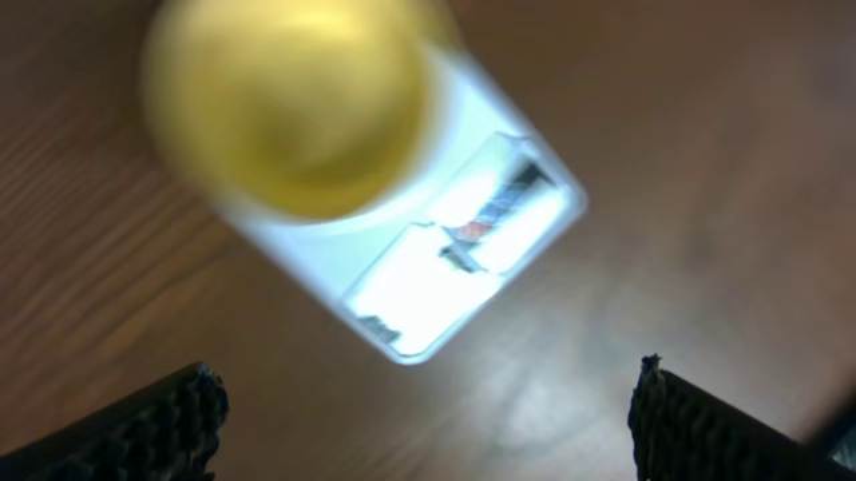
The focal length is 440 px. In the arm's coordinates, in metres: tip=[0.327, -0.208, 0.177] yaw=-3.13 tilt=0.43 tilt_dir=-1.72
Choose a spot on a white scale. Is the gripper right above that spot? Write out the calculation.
White scale: at (405, 265)
Going straight down, the gripper lands at: (408, 286)
Offset right in the picture ≈ -0.002 m
Offset up in the picture ≈ 0.013 m
Picture right, in the arm's axes = (cos(yaw), sin(yaw)) = (cos(-3.13), sin(-3.13)) = (-1.000, -0.012)
Picture up, in the arm's axes = (-sin(yaw), cos(yaw)) = (0.012, -1.000)
Move = offset right × picture right + offset up × picture up = -0.002 × (-1.000, -0.012) + 0.013 × (0.012, -1.000) = (0.002, -0.013) m
Goal = tip + move = (0.327, -0.208) + (0.002, -0.013) = (0.329, -0.221) m
Length of the move = √(0.002² + (-0.013)²) = 0.013 m
Lined up (within 0.02 m)? 0.013 < 0.02, so yes
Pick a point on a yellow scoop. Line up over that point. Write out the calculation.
Yellow scoop: at (289, 87)
Going straight down, the gripper lands at: (408, 286)
Offset right in the picture ≈ -0.064 m
Offset up in the picture ≈ 0.107 m
Picture right, in the arm's axes = (cos(yaw), sin(yaw)) = (cos(-3.13), sin(-3.13)) = (-1.000, -0.012)
Picture up, in the arm's axes = (-sin(yaw), cos(yaw)) = (0.012, -1.000)
Move = offset right × picture right + offset up × picture up = -0.064 × (-1.000, -0.012) + 0.107 × (0.012, -1.000) = (0.065, -0.106) m
Goal = tip + move = (0.327, -0.208) + (0.065, -0.106) = (0.392, -0.314) m
Length of the move = √(0.065² + (-0.106)²) = 0.124 m
Lined up before moving (within 0.02 m)? 0.124 ≥ 0.02, so no
